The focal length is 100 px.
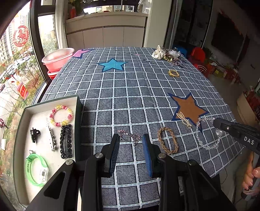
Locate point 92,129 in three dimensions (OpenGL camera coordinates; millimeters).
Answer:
(-85, -42, -209)

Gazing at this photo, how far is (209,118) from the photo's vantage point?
0.25 m

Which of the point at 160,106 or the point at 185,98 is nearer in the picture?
the point at 160,106

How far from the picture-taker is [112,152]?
8.6 centimetres

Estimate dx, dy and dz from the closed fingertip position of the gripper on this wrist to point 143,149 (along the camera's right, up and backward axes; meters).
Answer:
(0.024, -0.043, -0.061)

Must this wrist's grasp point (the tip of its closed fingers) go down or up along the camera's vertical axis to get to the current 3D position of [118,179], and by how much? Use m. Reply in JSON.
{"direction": "down", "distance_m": 0.090}

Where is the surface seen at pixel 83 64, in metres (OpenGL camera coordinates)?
(-0.221, 0.220, -0.394)

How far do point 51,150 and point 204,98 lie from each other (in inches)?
19.64

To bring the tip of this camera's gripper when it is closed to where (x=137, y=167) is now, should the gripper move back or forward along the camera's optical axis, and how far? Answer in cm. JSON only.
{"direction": "forward", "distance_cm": 3.7}

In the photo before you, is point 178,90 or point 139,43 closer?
point 178,90

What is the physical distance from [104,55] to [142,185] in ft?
1.79

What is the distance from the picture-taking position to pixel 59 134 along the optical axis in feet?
0.60

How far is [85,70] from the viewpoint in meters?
0.36

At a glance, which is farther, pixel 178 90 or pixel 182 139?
pixel 178 90

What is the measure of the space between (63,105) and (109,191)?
0.773 feet

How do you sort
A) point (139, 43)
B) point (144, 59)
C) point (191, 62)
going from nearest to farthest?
point (144, 59), point (139, 43), point (191, 62)

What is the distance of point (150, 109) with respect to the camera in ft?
0.83

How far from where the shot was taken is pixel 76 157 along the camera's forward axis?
5.57 inches

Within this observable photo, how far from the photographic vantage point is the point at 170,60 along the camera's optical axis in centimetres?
47.1

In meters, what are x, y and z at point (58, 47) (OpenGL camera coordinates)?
(-1.059, 0.935, -0.942)

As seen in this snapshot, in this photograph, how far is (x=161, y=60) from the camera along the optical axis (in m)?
0.47

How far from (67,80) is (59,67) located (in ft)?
2.46

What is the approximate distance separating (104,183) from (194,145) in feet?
0.72

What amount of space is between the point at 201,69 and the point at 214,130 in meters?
1.56

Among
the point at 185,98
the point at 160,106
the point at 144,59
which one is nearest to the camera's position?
the point at 160,106

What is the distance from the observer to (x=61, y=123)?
19.4cm

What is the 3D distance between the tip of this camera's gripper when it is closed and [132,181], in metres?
0.10
